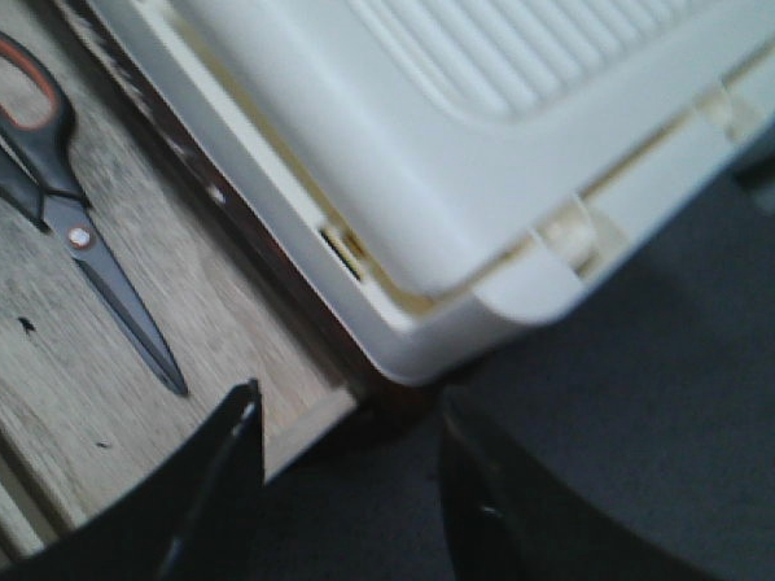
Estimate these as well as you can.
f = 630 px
To get my fingers lined up with the scissors, which way and how far do I move sideways? Use inches. Roughly is fine. Tell me briefly.
It's 5in to the left.

Robot, how far forward along the gripper's pointing direction is the scissors from your fingertips? Use inches. Roughly is fine. Tell me briefly.
6in more.

The handle at x=42, y=143: lateral and vertical shift needed to align the TCP? Use inches. Roughly is fine. Tell me briefly.
Roughly 5in to the left and 1in up.

Does the TCP fall short of the handle at x=42, y=143 after 8in along its heading? Yes or no?
No.

